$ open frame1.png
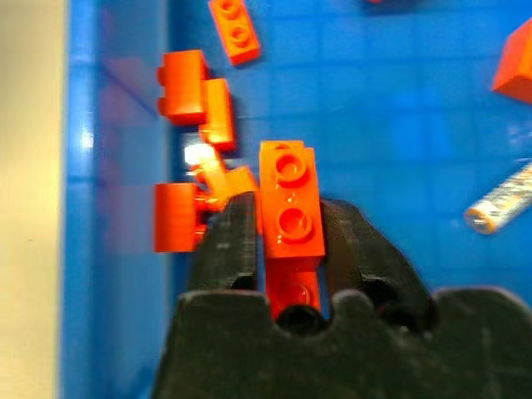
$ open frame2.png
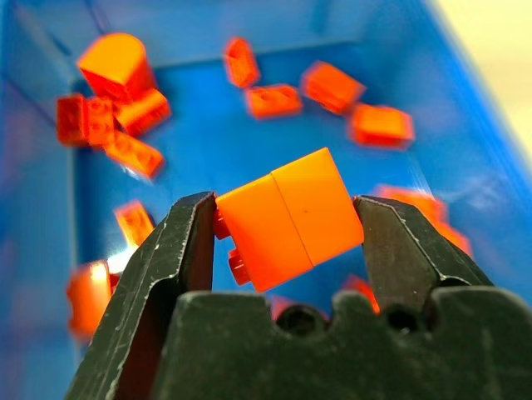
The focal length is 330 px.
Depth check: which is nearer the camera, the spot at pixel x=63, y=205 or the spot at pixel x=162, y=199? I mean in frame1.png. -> Out of the spot at pixel x=63, y=205 and the spot at pixel x=162, y=199, closest to the camera is the spot at pixel x=63, y=205.
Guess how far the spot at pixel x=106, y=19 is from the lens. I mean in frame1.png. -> The estimated depth of the spot at pixel x=106, y=19 from the camera is 4.3 in.
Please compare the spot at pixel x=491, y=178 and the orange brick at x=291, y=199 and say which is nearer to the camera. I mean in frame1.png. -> Between the orange brick at x=291, y=199 and the spot at pixel x=491, y=178, the nearer to the camera turns out to be the orange brick at x=291, y=199.
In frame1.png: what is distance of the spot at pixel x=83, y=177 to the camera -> Relative to the camera, the spot at pixel x=83, y=177 sits at a depth of 3.8 in.
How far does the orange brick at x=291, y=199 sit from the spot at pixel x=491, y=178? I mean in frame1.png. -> From the spot at pixel x=491, y=178 to the orange brick at x=291, y=199 it is 4.4 in.
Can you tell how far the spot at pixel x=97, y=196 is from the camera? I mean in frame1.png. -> Looking through the camera, the spot at pixel x=97, y=196 is about 3.8 in away.
